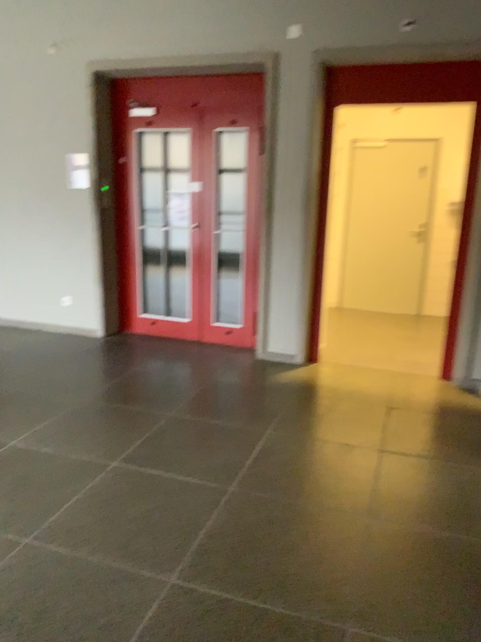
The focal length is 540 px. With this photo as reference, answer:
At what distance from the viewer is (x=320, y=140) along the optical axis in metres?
4.23

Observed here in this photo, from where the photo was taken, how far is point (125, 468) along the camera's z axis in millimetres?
2850

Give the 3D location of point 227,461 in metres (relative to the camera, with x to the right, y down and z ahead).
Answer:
(-0.06, 0.81, 2.96)

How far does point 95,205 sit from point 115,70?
1182 mm

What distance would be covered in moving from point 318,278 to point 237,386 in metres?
1.17

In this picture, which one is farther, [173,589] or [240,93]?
[240,93]

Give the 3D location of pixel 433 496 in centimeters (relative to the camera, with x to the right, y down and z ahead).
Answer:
(97, 91, 267)

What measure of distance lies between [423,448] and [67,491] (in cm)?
201

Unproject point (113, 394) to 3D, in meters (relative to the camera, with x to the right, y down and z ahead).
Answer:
(-0.91, 0.57, 3.85)

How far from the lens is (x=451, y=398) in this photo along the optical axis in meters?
3.96

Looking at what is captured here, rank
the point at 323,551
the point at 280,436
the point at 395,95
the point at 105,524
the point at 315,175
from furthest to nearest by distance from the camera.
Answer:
1. the point at 315,175
2. the point at 395,95
3. the point at 280,436
4. the point at 105,524
5. the point at 323,551

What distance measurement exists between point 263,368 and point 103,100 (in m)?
2.78

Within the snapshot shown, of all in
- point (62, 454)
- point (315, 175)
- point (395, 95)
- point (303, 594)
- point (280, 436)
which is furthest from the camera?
point (315, 175)

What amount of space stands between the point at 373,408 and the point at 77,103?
12.0 ft

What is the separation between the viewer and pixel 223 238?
16.1 ft

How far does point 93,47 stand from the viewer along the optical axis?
4.64 m

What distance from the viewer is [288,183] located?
4.30m

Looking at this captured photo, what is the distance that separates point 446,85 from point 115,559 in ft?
12.3

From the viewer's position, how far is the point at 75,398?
3.74 metres

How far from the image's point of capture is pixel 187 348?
4934 mm

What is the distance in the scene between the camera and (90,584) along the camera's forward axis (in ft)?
6.65

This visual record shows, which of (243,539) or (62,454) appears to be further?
(62,454)
